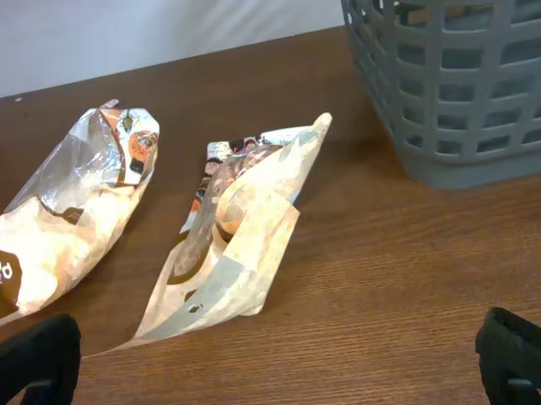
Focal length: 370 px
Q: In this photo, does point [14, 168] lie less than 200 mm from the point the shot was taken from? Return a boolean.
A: false
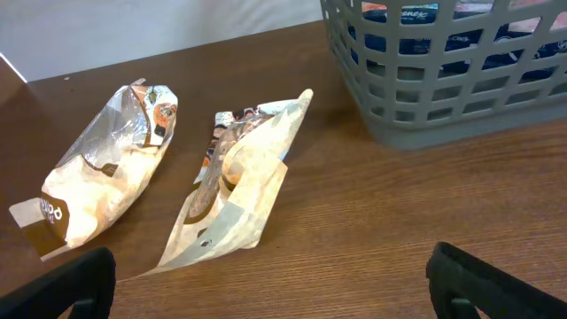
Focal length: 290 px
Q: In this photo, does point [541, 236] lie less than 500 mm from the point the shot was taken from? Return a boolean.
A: true
